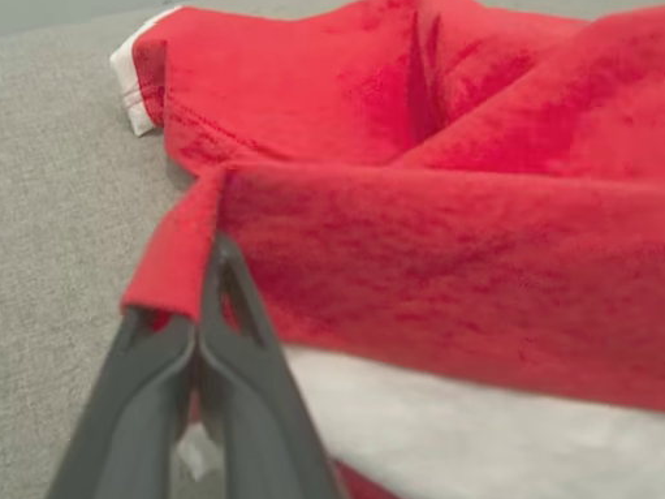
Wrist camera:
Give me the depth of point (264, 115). 0.224 meters from the camera.
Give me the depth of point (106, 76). 0.278 meters from the camera.
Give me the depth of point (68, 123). 0.247 meters from the camera.
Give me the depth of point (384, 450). 0.126 meters from the camera.
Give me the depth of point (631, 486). 0.135 meters from the camera.
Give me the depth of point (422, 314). 0.129 meters from the camera.
